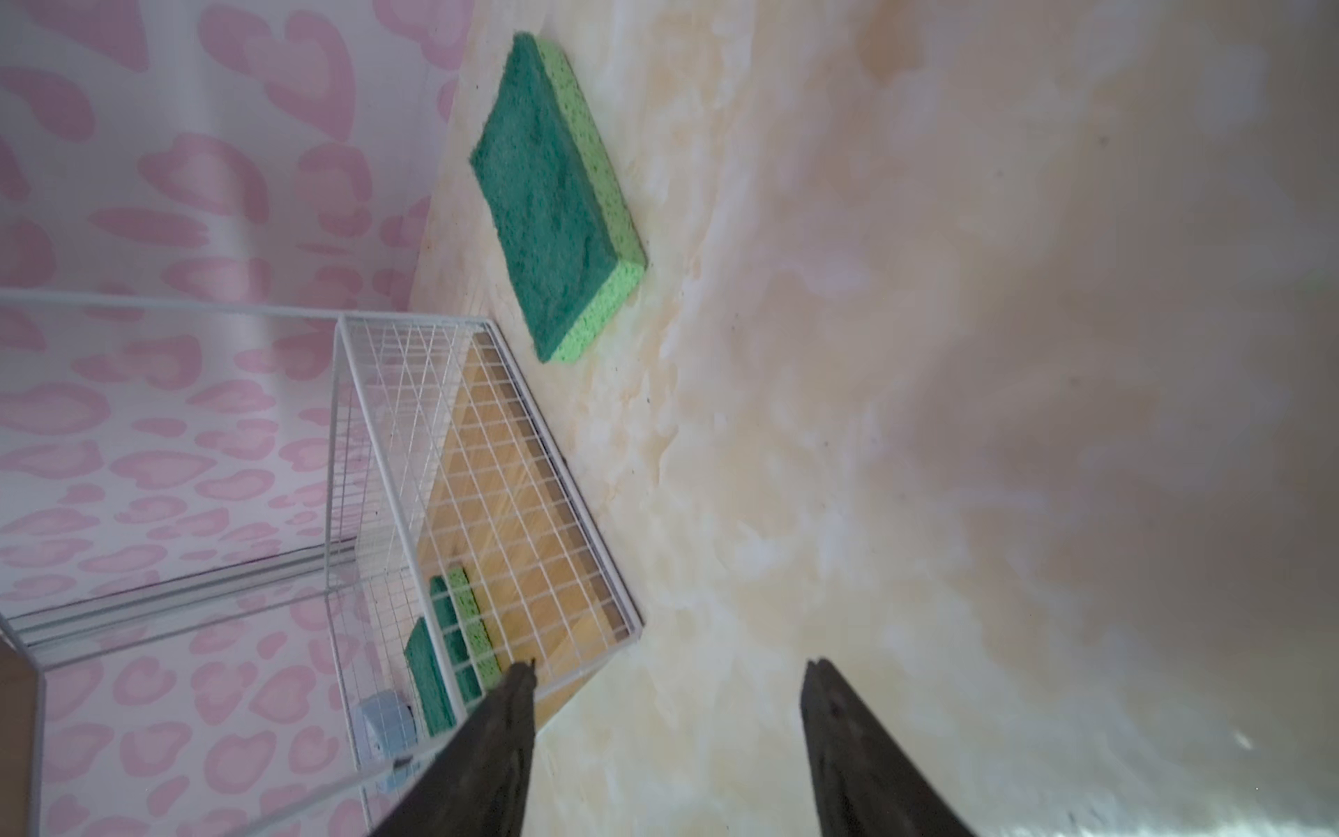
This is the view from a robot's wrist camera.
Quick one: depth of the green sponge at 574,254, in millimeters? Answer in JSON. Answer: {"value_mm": 192}
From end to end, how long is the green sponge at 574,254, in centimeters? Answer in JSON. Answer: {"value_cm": 12.3}
